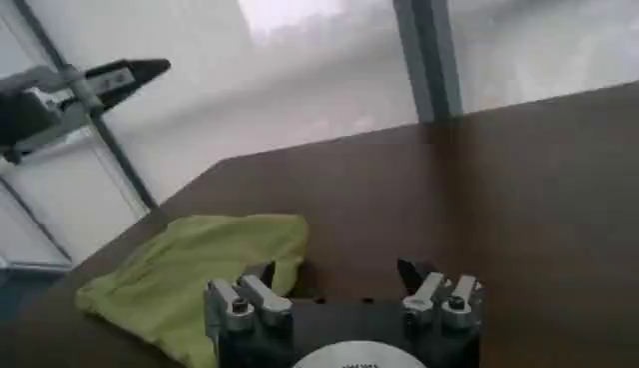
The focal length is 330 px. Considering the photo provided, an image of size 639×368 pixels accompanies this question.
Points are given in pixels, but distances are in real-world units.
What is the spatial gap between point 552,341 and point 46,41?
145.9 cm

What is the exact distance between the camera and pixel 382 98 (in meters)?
0.77

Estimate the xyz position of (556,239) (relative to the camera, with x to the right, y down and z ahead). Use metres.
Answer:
(0.175, 0.038, 0.239)

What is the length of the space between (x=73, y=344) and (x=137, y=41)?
866 millimetres

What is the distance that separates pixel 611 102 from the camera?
369 millimetres

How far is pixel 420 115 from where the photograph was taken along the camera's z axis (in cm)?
76.6

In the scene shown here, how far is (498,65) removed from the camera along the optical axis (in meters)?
0.66

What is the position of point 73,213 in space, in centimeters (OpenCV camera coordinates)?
(-122.6, 12.2, 158.7)

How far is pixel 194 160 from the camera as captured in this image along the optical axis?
1100mm

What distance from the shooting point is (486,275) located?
23.7 cm

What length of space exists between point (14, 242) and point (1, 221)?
16.1 centimetres

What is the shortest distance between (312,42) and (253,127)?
30.2 cm

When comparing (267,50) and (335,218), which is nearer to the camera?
(335,218)

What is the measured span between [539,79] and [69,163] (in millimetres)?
1679

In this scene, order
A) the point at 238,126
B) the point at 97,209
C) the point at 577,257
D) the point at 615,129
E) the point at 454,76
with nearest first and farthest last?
the point at 577,257, the point at 615,129, the point at 454,76, the point at 238,126, the point at 97,209

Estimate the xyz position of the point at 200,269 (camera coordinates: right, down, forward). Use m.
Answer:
(-0.146, 0.097, 0.389)

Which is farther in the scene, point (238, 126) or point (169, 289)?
point (238, 126)

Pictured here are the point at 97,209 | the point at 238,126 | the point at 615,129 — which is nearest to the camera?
the point at 615,129

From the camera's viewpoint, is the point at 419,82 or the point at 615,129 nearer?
the point at 615,129

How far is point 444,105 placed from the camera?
0.74m

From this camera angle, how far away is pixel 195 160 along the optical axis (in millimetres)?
1098

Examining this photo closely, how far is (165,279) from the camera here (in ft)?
1.31

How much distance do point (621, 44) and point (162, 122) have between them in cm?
116.0
